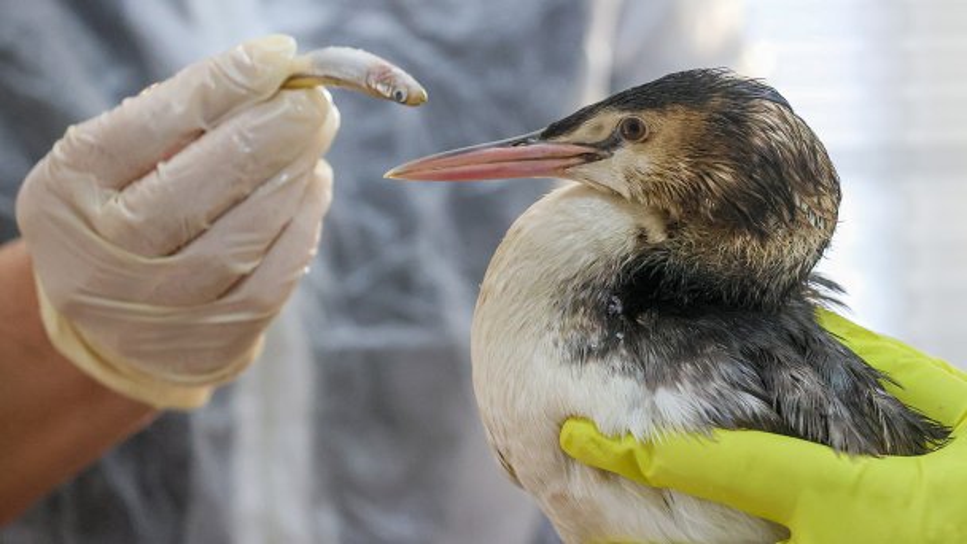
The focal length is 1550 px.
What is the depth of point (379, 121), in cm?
52.6
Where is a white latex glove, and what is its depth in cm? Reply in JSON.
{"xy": [180, 225], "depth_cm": 42.8}
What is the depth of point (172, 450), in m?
0.514
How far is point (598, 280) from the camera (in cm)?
31.7
